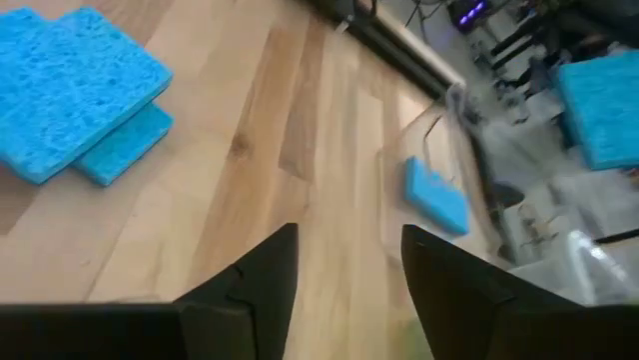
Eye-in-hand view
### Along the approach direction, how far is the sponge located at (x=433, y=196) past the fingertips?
approximately 263mm

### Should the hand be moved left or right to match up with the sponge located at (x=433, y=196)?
right

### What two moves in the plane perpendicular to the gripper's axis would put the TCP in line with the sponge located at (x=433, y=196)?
right: 128mm, down: 99mm

